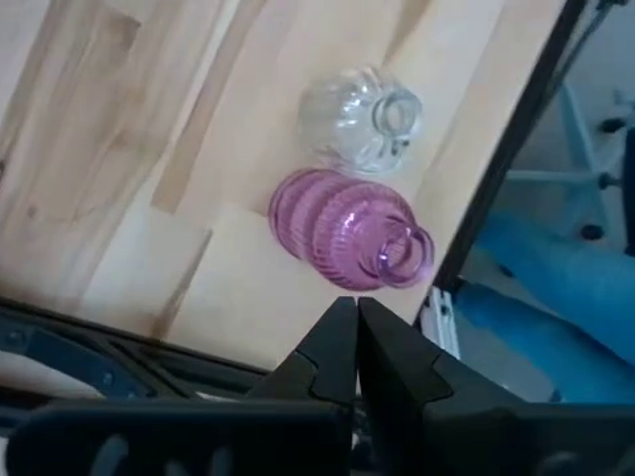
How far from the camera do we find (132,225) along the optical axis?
0.270 meters

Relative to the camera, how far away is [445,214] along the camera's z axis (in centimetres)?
35.3

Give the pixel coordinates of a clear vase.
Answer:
(357,118)

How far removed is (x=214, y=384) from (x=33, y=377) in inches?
4.32

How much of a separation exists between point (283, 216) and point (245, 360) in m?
0.118

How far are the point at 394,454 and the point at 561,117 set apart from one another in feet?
5.134

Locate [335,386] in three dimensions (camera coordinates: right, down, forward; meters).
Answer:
(0.003, 0.022, 0.062)

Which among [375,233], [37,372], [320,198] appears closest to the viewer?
[375,233]

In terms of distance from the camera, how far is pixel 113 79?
25.0cm

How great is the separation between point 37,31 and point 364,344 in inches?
10.04

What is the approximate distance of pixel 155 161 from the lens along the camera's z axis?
267 mm

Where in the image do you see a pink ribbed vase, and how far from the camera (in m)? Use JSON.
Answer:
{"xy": [351, 228], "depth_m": 0.209}

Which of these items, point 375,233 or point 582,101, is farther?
point 582,101

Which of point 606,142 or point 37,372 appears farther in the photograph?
point 606,142

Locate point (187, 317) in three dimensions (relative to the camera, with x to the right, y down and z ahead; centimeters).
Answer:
(-9.0, 5.5, 29.5)

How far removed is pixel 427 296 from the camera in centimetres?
36.7

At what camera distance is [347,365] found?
6.9 centimetres

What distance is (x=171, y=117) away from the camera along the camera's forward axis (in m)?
0.265

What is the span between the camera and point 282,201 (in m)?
0.281
